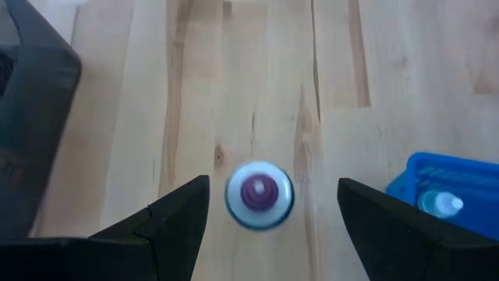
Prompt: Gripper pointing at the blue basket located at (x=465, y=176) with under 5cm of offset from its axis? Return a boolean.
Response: False

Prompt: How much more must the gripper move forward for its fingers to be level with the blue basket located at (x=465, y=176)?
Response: 1.7in.

